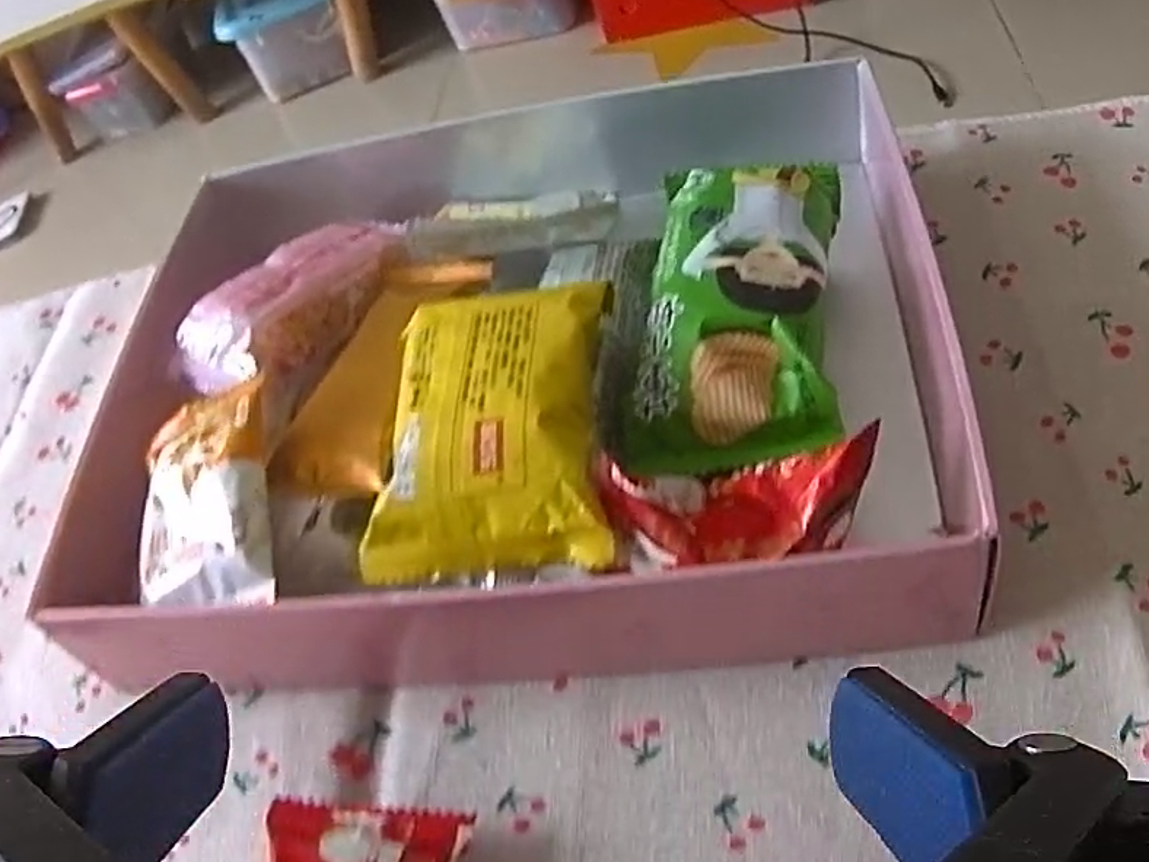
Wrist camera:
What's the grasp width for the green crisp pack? about 0.046 m
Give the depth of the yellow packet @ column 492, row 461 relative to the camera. about 0.259 m
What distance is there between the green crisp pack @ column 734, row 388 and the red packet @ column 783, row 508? about 0.038 m
